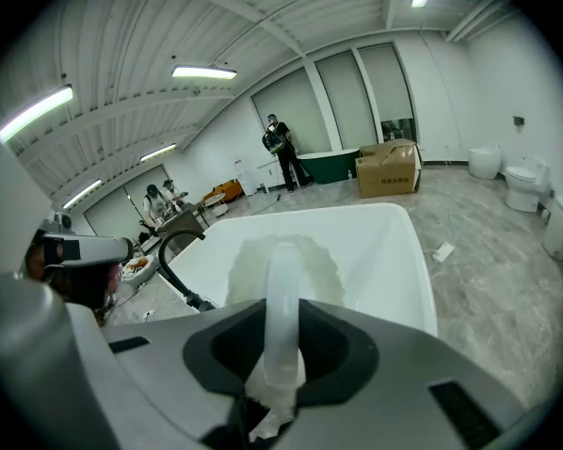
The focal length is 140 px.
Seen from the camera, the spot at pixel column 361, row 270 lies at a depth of 0.75 m.
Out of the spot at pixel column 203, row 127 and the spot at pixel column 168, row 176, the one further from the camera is the spot at pixel column 168, row 176.
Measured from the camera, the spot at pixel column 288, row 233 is 0.94 m away.
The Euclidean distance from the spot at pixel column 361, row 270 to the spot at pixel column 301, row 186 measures 2.63 m.
